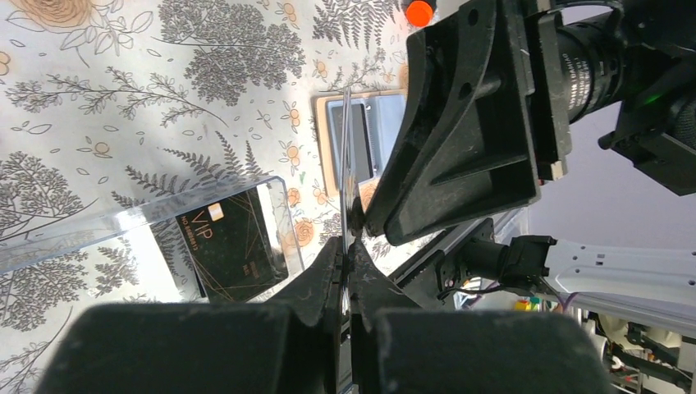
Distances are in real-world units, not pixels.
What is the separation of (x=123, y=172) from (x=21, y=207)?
0.186ft

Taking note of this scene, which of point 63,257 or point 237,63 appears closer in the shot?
point 63,257

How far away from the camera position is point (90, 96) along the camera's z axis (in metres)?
0.226

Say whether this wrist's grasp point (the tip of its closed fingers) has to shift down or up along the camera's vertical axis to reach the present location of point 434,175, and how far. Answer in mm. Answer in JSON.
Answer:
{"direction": "up", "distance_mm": 31}

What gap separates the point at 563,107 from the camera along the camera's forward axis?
17.1 centimetres

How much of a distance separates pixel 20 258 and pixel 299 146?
221 mm

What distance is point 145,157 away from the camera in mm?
251

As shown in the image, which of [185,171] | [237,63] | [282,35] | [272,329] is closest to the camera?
[272,329]

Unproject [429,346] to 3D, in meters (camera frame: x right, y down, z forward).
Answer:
(0.007, 0.013, 0.031)

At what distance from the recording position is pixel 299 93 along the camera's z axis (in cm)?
34.4

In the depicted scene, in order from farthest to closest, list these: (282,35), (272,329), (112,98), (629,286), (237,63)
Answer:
1. (629,286)
2. (282,35)
3. (237,63)
4. (112,98)
5. (272,329)

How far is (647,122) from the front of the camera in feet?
0.692

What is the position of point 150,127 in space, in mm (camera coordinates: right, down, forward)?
(-143, -53, 252)

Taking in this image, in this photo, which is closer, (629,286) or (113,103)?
(113,103)

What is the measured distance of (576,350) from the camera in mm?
31

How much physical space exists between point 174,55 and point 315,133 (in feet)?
0.478

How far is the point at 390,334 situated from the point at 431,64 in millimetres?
191

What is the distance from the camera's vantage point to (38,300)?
0.215 metres

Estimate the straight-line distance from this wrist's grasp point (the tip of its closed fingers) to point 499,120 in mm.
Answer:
99

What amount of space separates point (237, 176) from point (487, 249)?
44.0 centimetres

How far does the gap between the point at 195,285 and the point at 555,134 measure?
0.271m

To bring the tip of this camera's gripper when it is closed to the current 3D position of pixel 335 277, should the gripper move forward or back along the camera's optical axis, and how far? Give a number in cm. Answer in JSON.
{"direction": "back", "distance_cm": 5.0}

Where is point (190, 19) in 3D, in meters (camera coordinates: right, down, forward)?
(-0.120, -0.138, 0.265)

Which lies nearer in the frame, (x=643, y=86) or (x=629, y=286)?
(x=643, y=86)

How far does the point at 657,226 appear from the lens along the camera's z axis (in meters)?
0.679

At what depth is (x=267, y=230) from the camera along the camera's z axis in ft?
0.916

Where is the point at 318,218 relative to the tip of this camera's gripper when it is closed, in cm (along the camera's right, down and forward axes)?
(-3.0, 0.0, 22.5)
